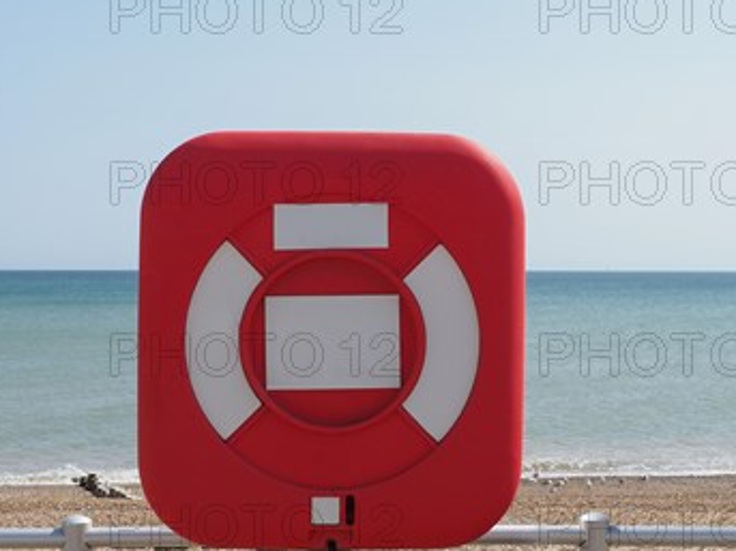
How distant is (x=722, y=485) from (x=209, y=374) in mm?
14533

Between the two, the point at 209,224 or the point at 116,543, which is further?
the point at 116,543

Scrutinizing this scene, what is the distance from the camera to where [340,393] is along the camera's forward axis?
6.16ft

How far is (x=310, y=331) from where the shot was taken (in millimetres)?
1864

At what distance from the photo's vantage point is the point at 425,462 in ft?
6.20

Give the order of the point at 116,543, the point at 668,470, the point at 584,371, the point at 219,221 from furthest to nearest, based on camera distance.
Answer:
the point at 584,371
the point at 668,470
the point at 116,543
the point at 219,221

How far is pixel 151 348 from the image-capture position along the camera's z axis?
74.9 inches

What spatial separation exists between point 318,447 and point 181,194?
40 cm

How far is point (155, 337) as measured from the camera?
74.4 inches

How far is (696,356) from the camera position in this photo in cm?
4366

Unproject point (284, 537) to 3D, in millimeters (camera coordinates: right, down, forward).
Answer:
(-117, 367, 1889)

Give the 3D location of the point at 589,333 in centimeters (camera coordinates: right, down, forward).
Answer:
(894, 235, 5517)

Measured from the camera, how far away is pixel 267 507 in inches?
74.4

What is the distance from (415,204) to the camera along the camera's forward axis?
73.4 inches

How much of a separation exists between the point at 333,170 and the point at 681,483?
14.8 m

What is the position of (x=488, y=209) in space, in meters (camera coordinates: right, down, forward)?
(0.17, -0.09, 1.89)

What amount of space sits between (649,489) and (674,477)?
7.17 feet

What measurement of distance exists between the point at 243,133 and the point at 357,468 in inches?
19.4

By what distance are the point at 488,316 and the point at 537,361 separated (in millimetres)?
40158

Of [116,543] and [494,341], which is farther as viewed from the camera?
[116,543]

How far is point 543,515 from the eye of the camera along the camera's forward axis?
11.5 metres

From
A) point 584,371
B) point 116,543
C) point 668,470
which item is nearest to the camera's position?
point 116,543

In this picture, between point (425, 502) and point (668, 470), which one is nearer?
point (425, 502)
